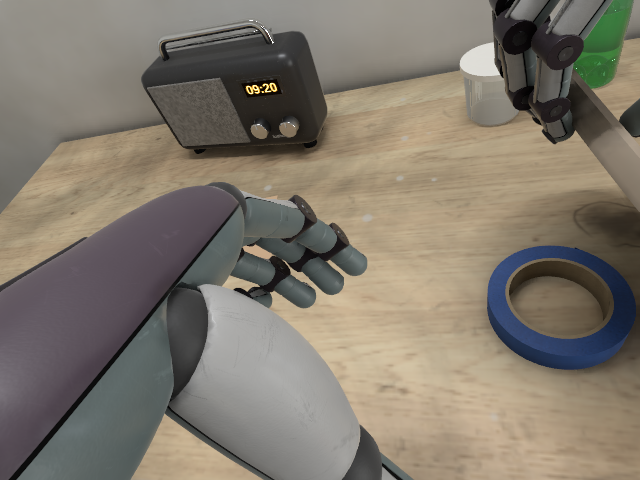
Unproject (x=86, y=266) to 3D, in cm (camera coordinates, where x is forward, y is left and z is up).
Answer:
(7.5, 4.2, -0.5)

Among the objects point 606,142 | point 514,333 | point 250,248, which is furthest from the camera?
point 250,248

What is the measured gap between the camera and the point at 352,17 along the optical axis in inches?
25.35

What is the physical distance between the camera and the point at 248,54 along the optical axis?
560 millimetres

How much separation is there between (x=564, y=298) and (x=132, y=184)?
66.1 cm

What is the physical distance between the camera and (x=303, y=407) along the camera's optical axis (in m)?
0.087

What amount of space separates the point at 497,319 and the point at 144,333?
35.0 cm

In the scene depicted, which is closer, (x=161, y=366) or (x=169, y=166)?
(x=161, y=366)

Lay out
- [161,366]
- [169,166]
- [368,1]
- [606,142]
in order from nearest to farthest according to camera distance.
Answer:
[161,366] → [606,142] → [368,1] → [169,166]

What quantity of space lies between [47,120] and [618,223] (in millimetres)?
1014

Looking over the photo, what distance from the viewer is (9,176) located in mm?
1040

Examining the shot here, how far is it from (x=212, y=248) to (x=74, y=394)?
48mm

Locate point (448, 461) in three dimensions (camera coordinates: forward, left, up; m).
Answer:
(0.328, -0.100, -0.172)

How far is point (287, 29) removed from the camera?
67.1 cm

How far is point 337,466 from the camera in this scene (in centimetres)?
9.3

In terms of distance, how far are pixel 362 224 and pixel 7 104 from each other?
820 mm

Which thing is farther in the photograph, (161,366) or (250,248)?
(250,248)

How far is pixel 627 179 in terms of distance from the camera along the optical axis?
0.634ft

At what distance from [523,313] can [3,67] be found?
97.2 cm

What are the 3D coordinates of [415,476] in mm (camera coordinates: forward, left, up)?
(327, -74, -184)

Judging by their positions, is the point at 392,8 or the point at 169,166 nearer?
the point at 392,8

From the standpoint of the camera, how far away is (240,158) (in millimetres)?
687

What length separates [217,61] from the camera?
577 mm
